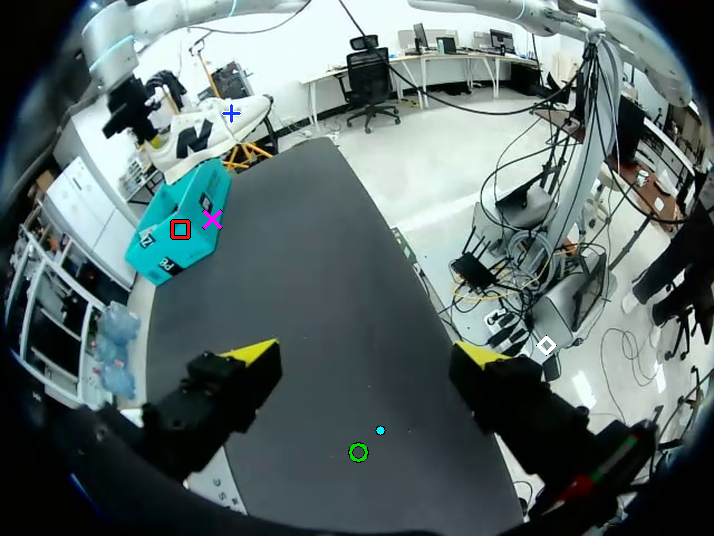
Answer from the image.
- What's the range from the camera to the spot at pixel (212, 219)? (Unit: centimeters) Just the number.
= 55.7
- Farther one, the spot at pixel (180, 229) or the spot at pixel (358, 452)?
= spot at pixel (180, 229)
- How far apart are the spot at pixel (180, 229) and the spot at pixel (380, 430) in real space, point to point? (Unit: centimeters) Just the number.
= 58.2
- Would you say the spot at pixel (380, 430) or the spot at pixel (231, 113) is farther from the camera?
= spot at pixel (231, 113)
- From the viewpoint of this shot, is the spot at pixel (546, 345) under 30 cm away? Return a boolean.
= false
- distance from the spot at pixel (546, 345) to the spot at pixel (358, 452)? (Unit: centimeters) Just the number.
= 91.4
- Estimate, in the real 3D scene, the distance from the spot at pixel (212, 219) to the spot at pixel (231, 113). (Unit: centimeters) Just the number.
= 33.4
